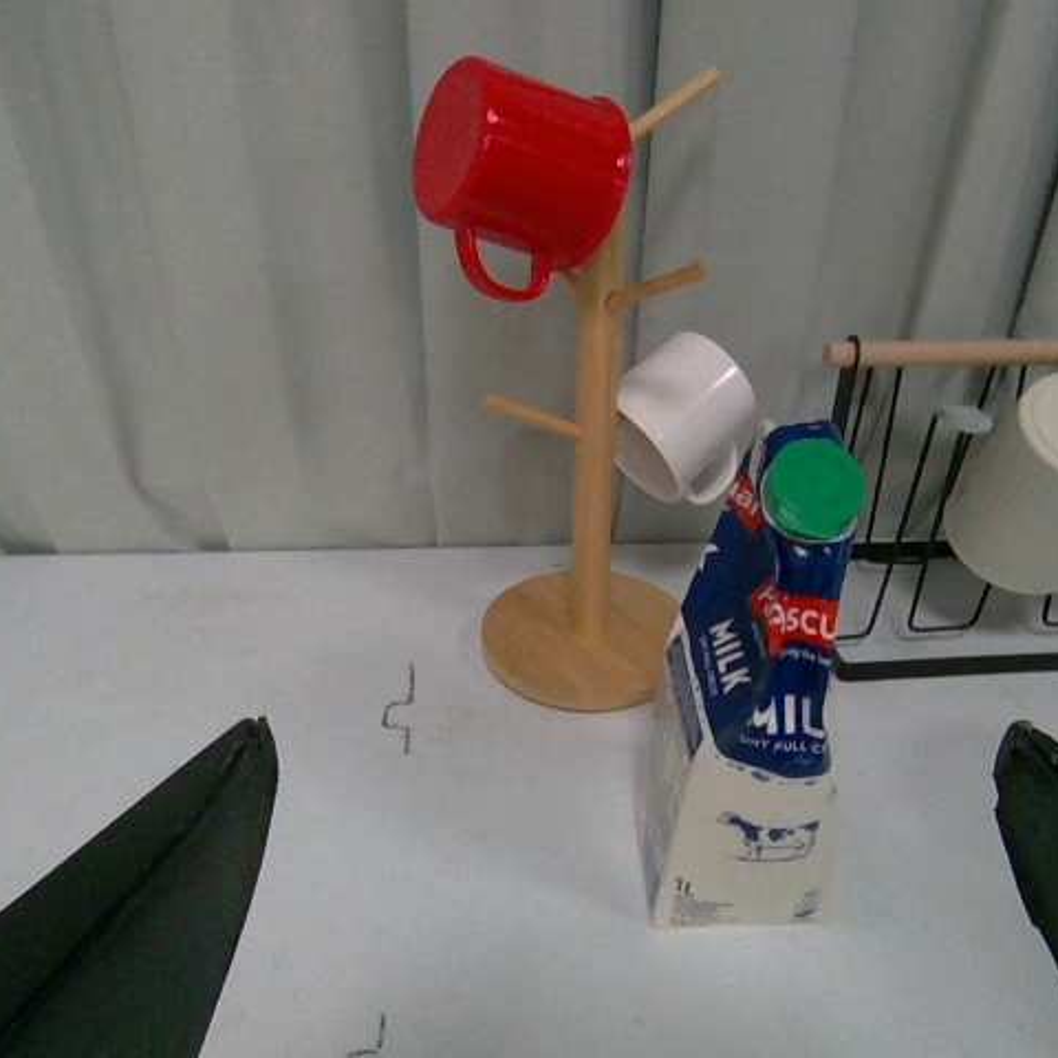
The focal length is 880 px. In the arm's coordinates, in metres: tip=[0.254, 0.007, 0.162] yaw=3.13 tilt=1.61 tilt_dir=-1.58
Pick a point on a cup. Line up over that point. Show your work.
Cup: at (684, 402)
Spot straight below the gripper: below the image
Offset right in the image ~ 0.068 m
Offset up in the image ~ 0.350 m
Image right, in the arm's axes = (cos(yaw), sin(yaw)) = (cos(3.13), sin(3.13)) = (-1.000, 0.012)
Image up, in the arm's axes = (-sin(yaw), cos(yaw)) = (-0.012, -1.000)
Move = offset right * image right + offset up * image up = 0.068 * (-1.000, 0.012) + 0.350 * (-0.012, -1.000) = (-0.072, -0.349) m
Target = tip + move = (0.254, 0.007) + (-0.072, -0.349) = (0.182, -0.342) m
Length of the move = sqrt((-0.072)**2 + (-0.349)**2) = 0.356 m
Lined up before moving (within 0.02 m)? 0.356 >= 0.02, so no
